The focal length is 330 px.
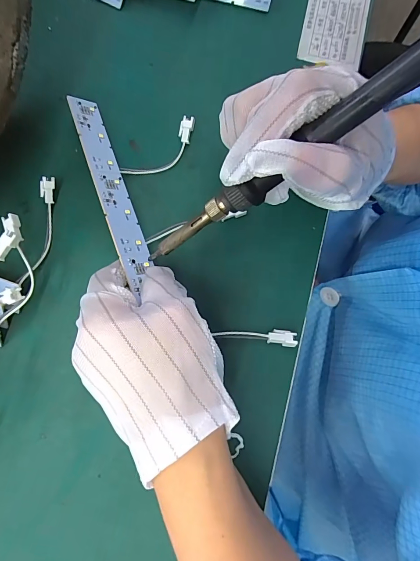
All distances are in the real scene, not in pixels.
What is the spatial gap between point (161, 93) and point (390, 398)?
27.2cm

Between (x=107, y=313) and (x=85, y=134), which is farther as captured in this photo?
(x=85, y=134)

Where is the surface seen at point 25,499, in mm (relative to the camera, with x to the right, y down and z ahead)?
(-118, 139, 209)

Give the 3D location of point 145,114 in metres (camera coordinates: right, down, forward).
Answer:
(-0.052, -0.132, 0.252)

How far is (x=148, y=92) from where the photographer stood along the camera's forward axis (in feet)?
0.84

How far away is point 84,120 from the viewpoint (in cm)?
23.0

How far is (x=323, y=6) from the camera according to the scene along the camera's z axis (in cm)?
27.8

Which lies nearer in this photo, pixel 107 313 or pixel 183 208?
pixel 107 313

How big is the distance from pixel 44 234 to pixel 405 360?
25.6cm

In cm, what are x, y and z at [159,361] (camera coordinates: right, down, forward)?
(-2.4, 3.7, 15.4)

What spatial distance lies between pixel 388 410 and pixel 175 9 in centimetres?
33.6

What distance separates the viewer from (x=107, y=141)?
9.37 inches

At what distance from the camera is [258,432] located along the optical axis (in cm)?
23.2

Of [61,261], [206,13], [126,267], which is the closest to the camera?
[126,267]

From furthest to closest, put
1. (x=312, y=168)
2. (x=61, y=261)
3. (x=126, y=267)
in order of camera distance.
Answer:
(x=61, y=261) → (x=126, y=267) → (x=312, y=168)

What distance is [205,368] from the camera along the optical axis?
160mm

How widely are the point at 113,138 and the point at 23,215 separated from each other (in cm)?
8.9

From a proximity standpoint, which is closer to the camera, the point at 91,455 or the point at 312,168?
the point at 312,168

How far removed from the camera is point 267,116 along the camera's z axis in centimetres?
15.0

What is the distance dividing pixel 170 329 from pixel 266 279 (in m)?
0.11

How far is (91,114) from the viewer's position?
0.24 metres

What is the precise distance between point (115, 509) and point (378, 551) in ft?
0.82

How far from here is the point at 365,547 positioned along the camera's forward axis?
0.33m
